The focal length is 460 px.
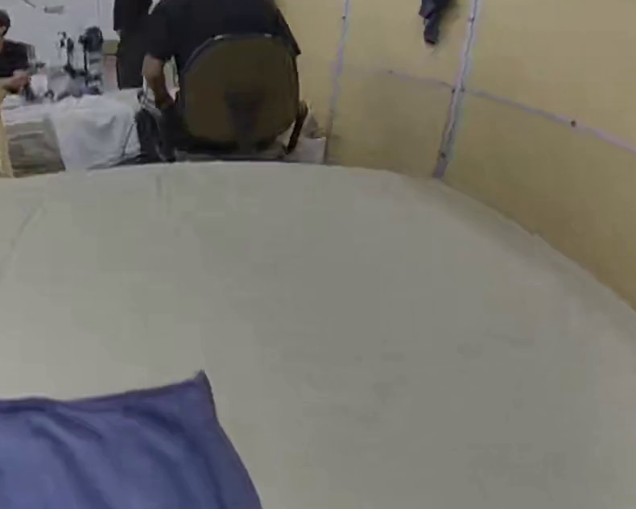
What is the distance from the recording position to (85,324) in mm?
416

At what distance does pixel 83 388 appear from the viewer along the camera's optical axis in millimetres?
333

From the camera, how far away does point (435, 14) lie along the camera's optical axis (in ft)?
5.460

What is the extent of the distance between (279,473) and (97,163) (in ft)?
6.215

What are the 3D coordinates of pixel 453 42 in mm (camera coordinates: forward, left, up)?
(1640, -550, 808)

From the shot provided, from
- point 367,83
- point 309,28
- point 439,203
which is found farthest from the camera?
point 309,28

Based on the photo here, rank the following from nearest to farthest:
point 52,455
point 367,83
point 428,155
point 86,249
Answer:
1. point 52,455
2. point 86,249
3. point 428,155
4. point 367,83

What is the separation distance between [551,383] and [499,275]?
25.6 centimetres

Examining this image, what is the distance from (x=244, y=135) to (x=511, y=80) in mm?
917

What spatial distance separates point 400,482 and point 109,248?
18.63 inches

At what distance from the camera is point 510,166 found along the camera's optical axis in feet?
4.746

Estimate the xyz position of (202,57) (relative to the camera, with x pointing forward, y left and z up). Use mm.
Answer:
(1345, 316, 628)

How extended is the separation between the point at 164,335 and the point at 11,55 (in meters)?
3.084

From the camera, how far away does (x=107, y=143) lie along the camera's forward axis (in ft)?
6.027

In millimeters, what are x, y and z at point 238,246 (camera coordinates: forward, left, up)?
(632, 109, 11)

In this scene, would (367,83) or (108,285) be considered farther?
(367,83)

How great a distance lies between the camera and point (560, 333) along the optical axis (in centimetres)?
58.3

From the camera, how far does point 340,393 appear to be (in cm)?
39.0

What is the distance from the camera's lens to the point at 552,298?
26.81 inches

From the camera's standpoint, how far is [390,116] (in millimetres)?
2046

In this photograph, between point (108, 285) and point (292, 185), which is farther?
point (292, 185)

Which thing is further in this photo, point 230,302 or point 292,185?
point 292,185
